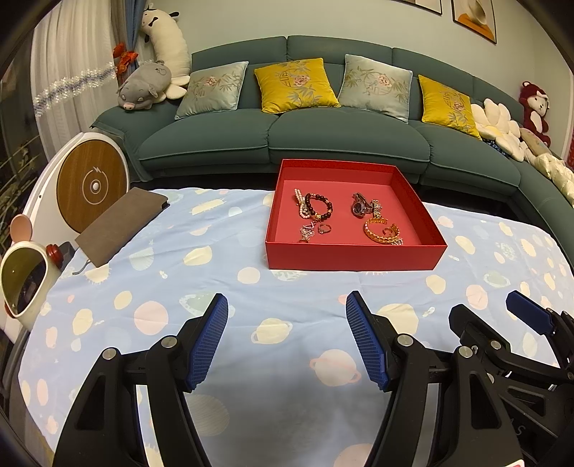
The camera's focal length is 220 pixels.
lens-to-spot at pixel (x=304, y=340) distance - 22.0 cm
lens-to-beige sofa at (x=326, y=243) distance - not in the image
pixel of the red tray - (x=353, y=256)
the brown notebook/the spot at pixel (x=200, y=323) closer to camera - the spot at pixel (x=200, y=323)
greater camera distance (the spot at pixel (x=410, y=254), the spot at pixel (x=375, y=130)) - the spot at pixel (x=375, y=130)
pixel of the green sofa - (x=323, y=144)
